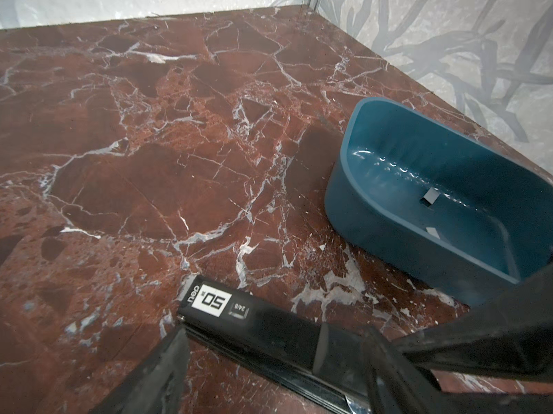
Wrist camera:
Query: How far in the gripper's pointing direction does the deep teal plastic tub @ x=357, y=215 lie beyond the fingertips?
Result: 101mm
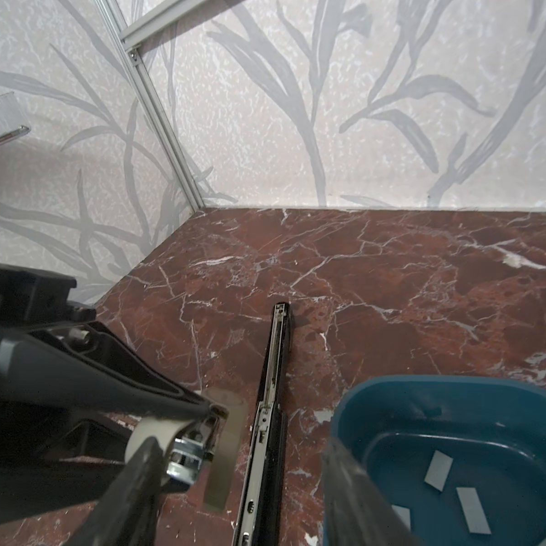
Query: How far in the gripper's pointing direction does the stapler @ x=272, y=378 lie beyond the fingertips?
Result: 195mm
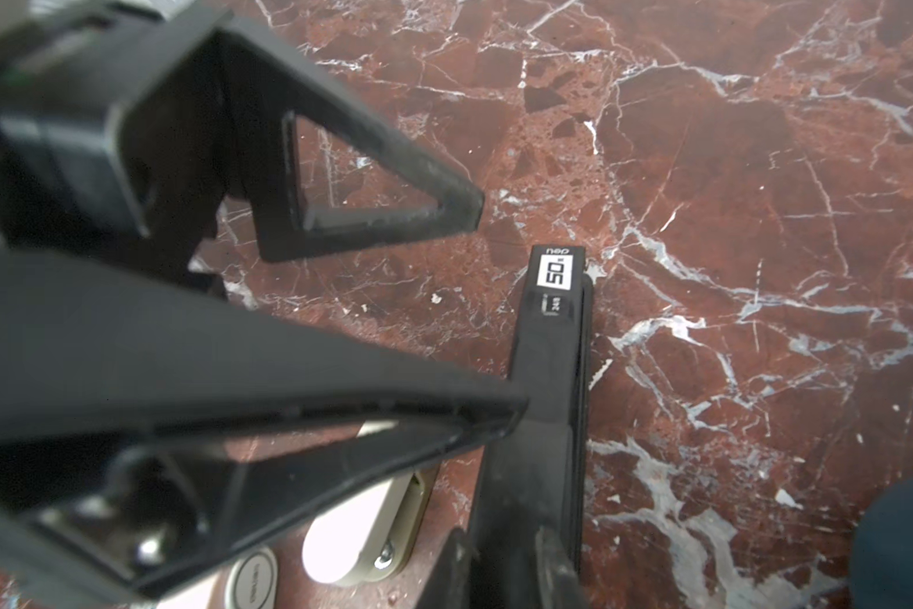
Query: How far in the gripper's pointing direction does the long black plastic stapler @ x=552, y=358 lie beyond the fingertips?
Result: 54mm
